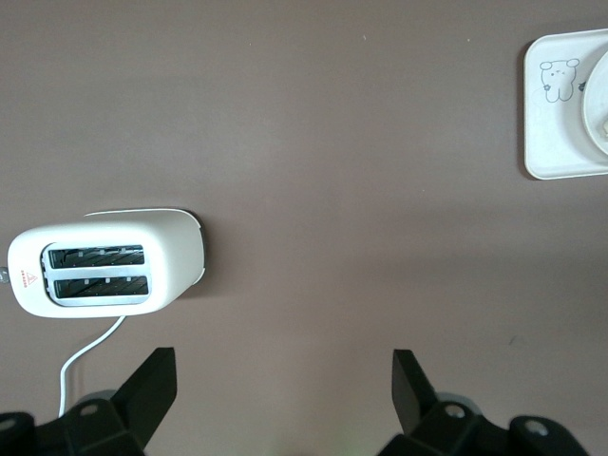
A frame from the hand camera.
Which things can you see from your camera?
I can see a white toaster with a cord, part of a white tray with an animal drawing and a round white dish on it, and two black gripper parts.
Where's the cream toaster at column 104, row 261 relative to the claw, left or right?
left
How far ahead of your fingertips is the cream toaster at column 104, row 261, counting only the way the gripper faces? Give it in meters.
roughly 0.345 m
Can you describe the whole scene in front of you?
A white two-slot toaster sits on the left of a mostly bare greyish-brown surface, with its white cord trailing toward the bottom of the view. In the upper right, a white tray with a line drawing of an animal holds a round white dish, and both are cut off by the edge. Two black parts of my gripper reach in from the bottom.
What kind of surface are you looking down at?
A plain greyish-brown tabletop
